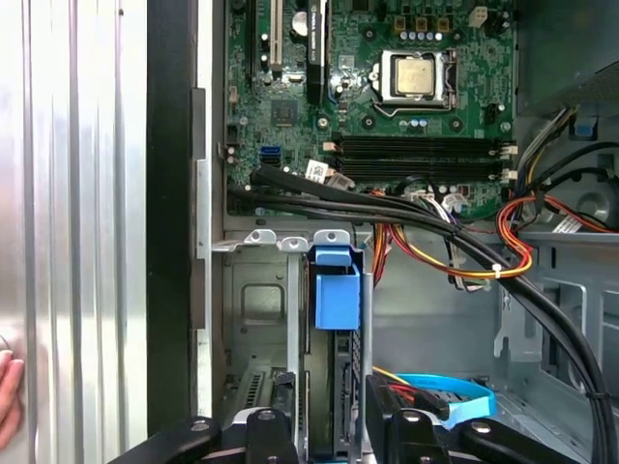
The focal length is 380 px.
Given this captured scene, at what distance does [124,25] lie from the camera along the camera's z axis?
33.5cm

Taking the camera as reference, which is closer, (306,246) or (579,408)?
(306,246)

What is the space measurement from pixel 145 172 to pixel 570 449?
0.30 meters

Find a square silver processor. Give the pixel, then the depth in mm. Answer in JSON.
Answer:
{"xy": [418, 74], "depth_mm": 319}

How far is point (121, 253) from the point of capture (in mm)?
337

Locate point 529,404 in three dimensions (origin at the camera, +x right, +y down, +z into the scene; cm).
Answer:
(17.7, 13.5, 30.5)

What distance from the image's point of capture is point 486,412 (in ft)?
0.54

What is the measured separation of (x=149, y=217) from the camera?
0.16 meters

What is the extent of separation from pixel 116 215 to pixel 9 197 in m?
0.09

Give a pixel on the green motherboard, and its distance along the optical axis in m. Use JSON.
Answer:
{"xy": [289, 105], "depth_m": 0.321}

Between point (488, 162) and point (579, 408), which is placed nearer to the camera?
point (579, 408)

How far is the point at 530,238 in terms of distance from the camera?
29.7 centimetres

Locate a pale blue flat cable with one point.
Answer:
(470, 409)

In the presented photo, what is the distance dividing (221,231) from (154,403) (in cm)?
16.3

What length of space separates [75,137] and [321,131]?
216 mm

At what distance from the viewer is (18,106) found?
0.33 m

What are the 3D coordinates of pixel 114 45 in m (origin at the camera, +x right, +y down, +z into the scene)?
(-0.173, -0.169, 0.335)

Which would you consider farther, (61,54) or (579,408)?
(61,54)

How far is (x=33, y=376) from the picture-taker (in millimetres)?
337

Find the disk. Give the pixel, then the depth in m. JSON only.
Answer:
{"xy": [337, 300], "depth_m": 0.184}

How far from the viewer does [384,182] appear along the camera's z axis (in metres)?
0.32
